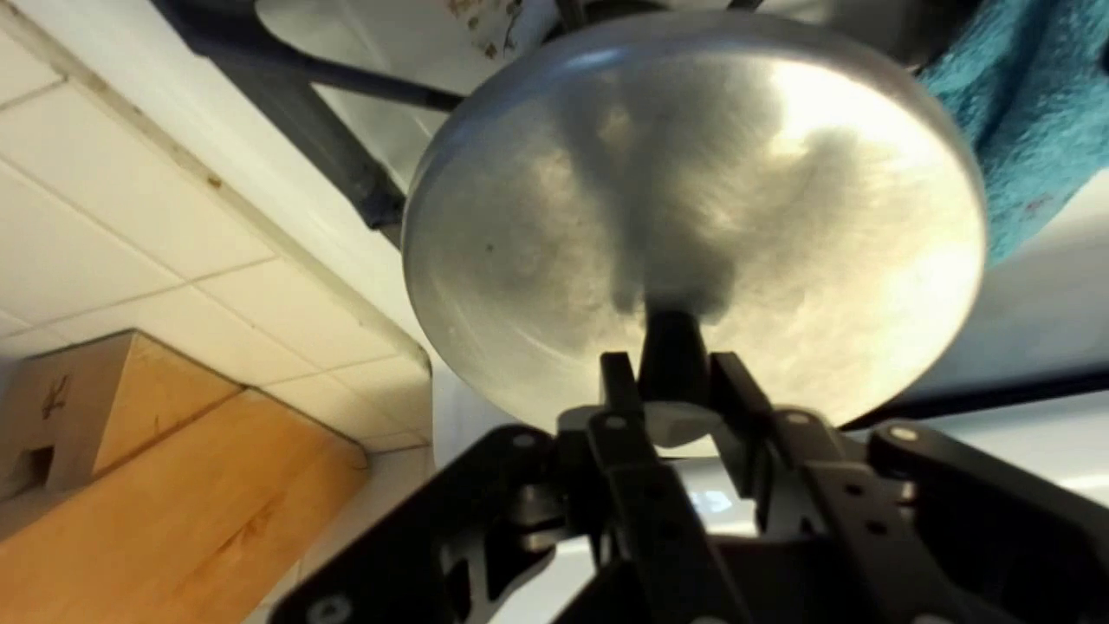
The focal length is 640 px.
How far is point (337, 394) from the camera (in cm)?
44.7
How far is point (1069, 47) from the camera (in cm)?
19.0
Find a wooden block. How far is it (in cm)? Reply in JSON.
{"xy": [167, 547], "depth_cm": 34.6}
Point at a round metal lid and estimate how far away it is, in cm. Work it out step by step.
Location: (703, 165)
Edges: (404, 226), (983, 212)
Size in the image = √((983 − 404)² + (226 − 212)²) = 579 px
True size ≈ 13.4 cm
Distance = focal length × true size / size in the image = 640 × 13.4 / 579 = 14.8 cm
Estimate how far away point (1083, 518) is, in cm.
9.6
